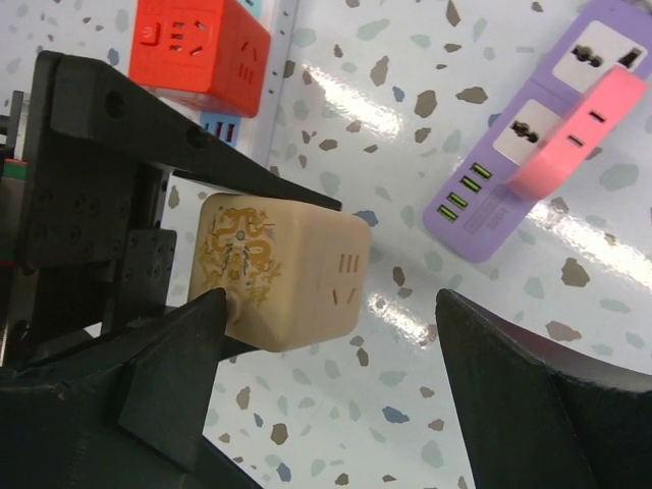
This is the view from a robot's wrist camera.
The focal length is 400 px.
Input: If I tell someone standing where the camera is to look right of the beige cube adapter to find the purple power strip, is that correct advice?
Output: yes
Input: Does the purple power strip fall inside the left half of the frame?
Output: no
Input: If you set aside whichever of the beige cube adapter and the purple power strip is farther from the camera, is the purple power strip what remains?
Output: no
